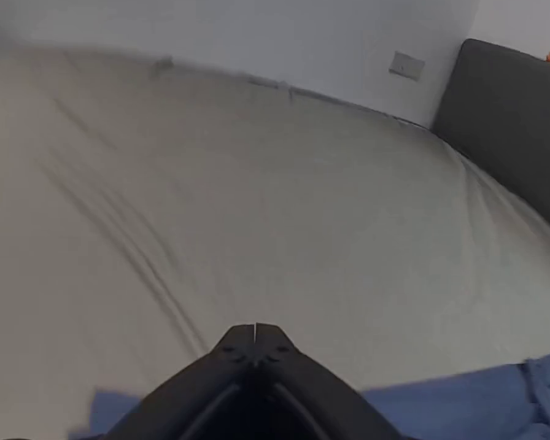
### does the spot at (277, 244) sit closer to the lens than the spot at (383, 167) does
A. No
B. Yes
B

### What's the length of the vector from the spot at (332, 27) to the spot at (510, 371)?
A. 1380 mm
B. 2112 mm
A

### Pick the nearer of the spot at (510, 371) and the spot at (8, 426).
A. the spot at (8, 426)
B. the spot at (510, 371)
A

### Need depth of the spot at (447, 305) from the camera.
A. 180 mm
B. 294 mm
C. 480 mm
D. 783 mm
C

